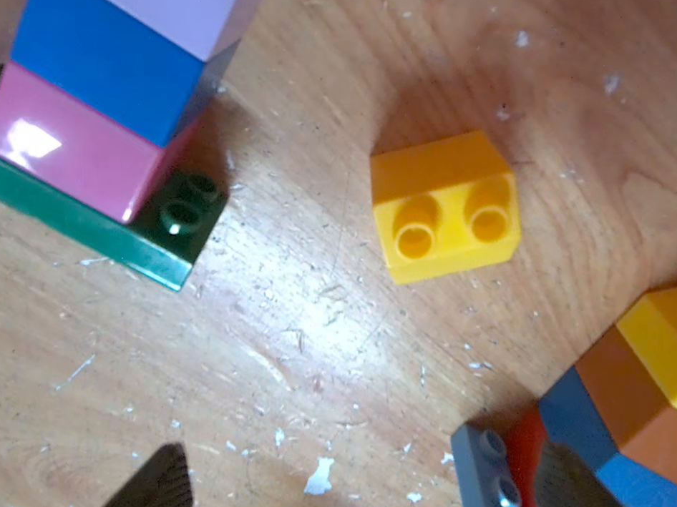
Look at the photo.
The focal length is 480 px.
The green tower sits 4 inches from the camera.
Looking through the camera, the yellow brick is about 4 inches away.
